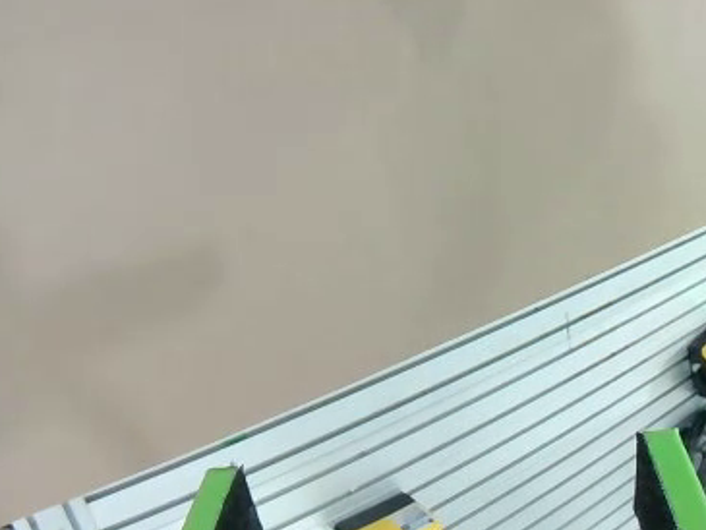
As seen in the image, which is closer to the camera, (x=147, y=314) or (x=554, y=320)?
(x=147, y=314)

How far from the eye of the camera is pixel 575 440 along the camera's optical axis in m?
0.72

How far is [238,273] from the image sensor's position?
353mm

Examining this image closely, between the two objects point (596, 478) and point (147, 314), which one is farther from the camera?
point (596, 478)

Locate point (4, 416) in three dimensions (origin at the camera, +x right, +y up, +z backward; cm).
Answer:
(-16.9, -7.1, -30.5)

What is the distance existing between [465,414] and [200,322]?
35.5 centimetres

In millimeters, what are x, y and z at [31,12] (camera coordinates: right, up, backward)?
(-147, 112, -280)

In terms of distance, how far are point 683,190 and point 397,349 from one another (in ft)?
0.94

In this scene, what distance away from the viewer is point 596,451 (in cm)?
74.0

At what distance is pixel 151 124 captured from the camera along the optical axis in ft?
1.04

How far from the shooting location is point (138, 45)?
1.007 feet

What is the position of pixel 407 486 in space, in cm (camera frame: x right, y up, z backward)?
(4.6, -20.1, -61.4)

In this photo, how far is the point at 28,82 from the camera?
0.937 feet

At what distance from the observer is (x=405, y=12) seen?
14.59 inches

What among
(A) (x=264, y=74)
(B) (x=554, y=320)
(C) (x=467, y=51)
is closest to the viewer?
(A) (x=264, y=74)

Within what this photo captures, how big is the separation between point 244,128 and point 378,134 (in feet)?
0.25

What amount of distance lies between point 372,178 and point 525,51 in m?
0.13

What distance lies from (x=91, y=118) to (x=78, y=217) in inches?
1.78

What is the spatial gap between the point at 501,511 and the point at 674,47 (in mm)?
479

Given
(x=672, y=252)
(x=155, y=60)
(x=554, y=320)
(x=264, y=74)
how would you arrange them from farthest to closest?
1. (x=672, y=252)
2. (x=554, y=320)
3. (x=264, y=74)
4. (x=155, y=60)

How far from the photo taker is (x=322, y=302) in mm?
379

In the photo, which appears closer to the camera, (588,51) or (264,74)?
(264,74)

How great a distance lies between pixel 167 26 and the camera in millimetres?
312
